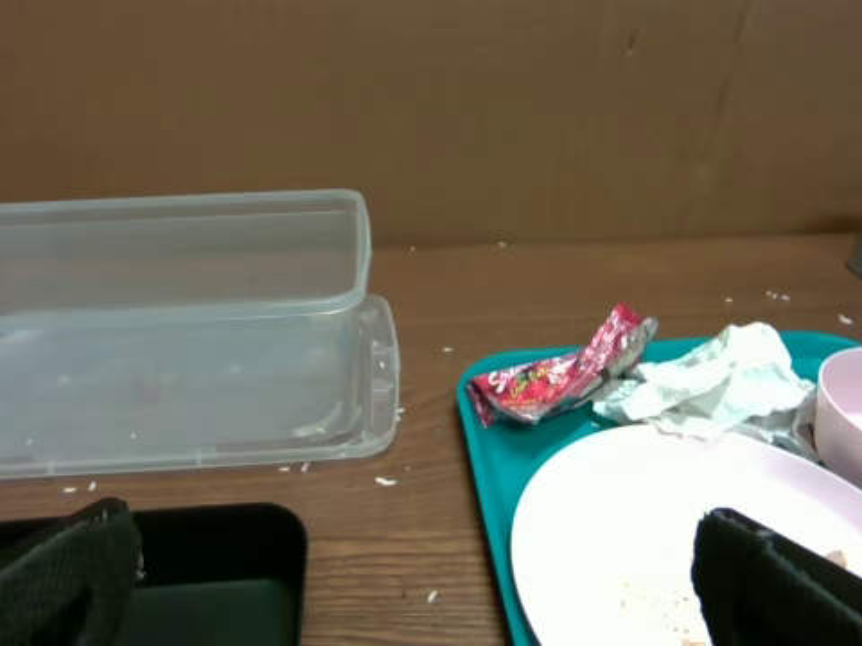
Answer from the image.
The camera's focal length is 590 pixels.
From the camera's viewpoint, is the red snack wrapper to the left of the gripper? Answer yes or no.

no

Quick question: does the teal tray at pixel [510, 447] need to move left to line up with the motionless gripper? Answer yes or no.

yes

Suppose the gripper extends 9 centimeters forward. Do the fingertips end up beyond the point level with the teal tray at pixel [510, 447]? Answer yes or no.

no

